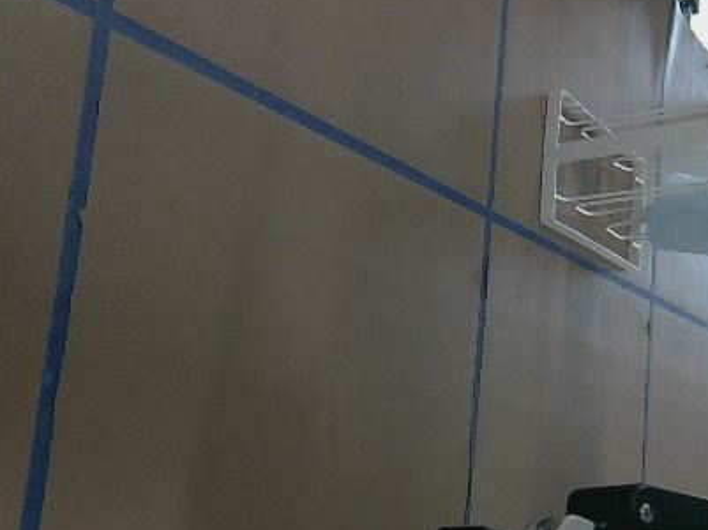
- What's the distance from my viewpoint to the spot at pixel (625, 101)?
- Roughly 38.7 in.
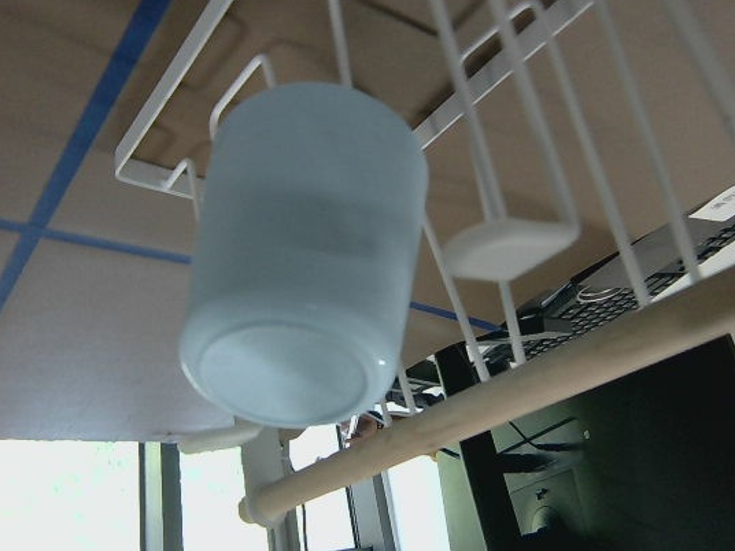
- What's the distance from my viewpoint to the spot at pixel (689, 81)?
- Roughly 13.5 in.
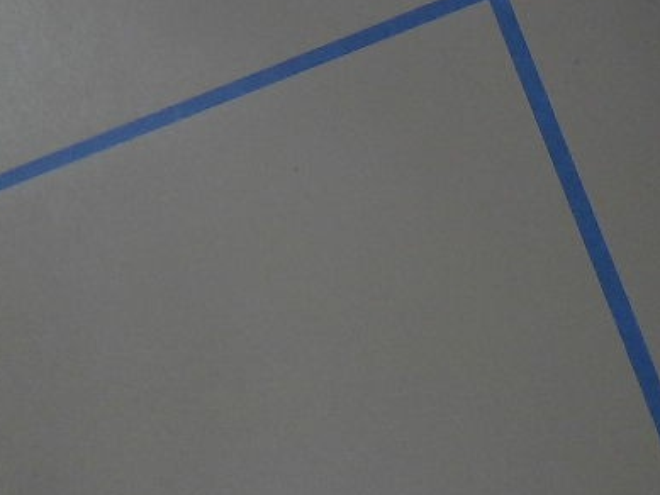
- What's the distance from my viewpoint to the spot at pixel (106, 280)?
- Roughly 17.2 in.
